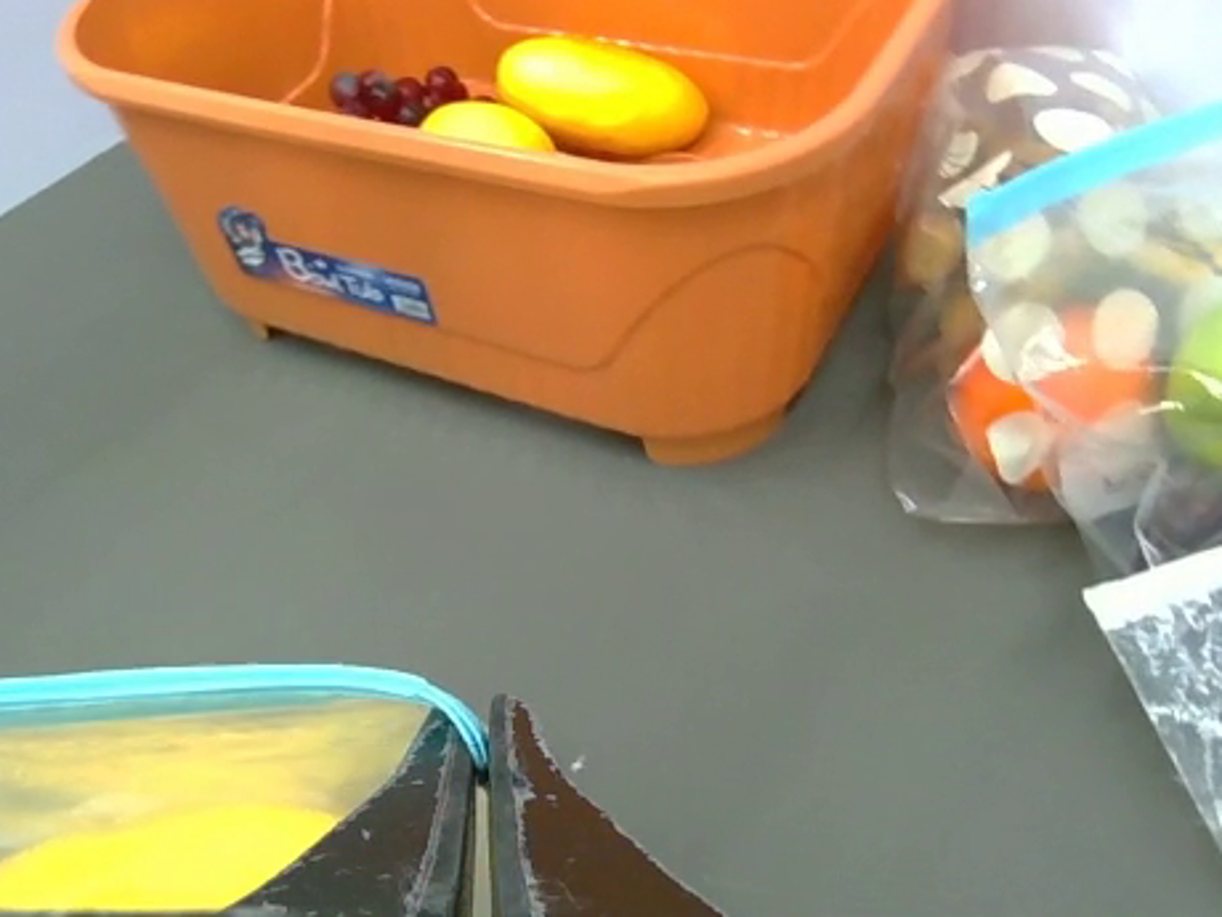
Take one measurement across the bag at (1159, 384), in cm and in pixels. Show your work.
Physical size ≈ 15.2 cm
Opposite edges: (1159, 123), (1159, 562)
Size in pixels = 562 − 123 = 439 px
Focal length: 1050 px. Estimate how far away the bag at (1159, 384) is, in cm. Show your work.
Distance from the camera = focal length × physical size ÷ size in pixels = 1050 × 15.2 ÷ 439 = 36.4 cm
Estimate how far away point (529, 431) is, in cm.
51.3
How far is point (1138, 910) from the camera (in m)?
0.342
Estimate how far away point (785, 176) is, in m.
0.339
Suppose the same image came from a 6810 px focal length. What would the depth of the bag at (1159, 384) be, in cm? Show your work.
Distance from the camera = focal length × physical size ÷ size in pixels = 6810 × 15.2 ÷ 439 = 235.8 cm
